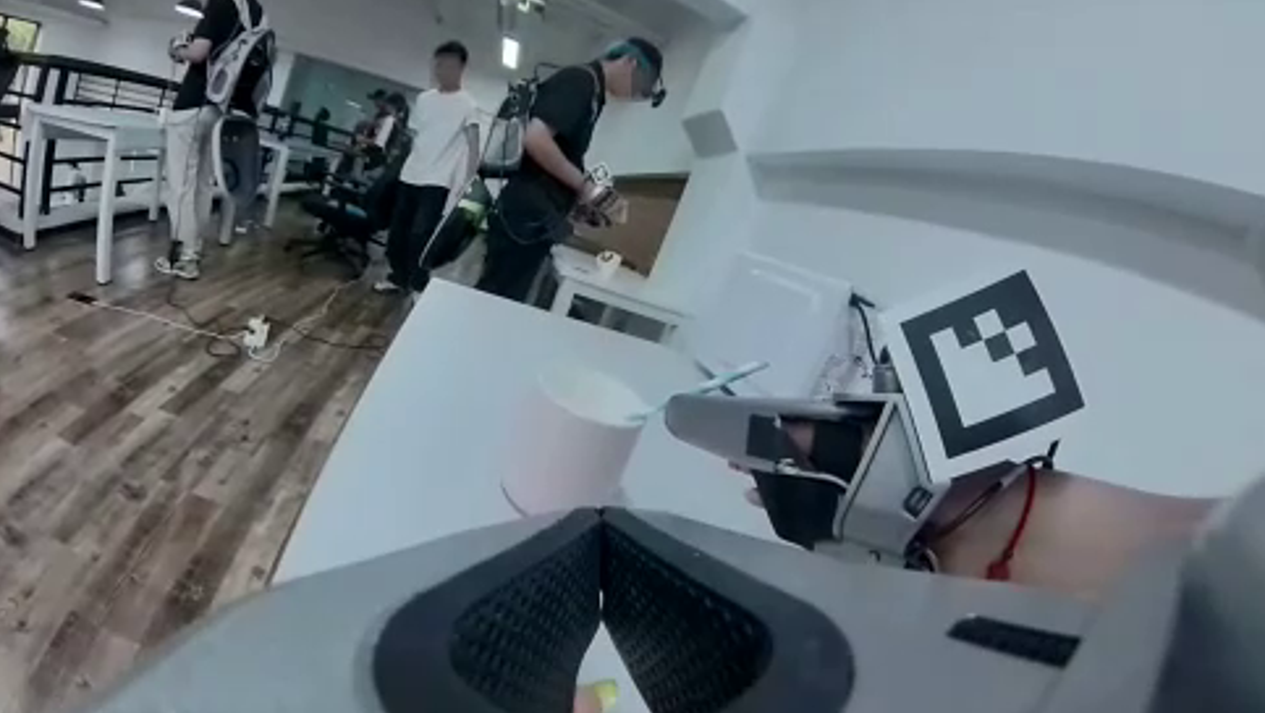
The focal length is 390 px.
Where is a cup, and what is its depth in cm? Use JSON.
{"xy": [574, 433], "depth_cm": 23.5}
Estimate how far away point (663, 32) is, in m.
3.25
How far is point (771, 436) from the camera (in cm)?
17.5
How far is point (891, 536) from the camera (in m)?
0.12
